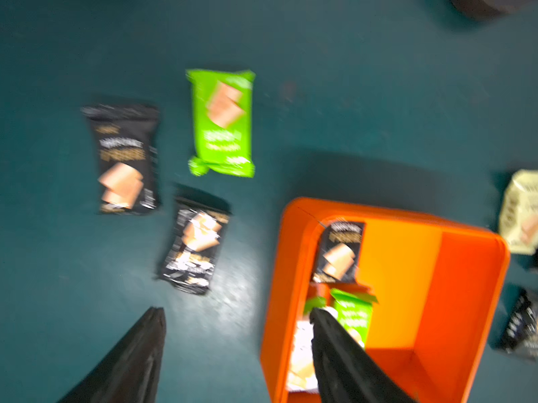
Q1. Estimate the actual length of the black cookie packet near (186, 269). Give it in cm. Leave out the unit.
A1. 7.4

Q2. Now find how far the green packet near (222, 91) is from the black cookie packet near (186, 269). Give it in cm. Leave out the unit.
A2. 14.2

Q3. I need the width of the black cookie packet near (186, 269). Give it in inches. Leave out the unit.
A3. 1.5

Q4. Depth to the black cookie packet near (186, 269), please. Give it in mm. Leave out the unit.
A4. 194

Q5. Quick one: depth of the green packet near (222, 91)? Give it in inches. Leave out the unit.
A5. 7.1

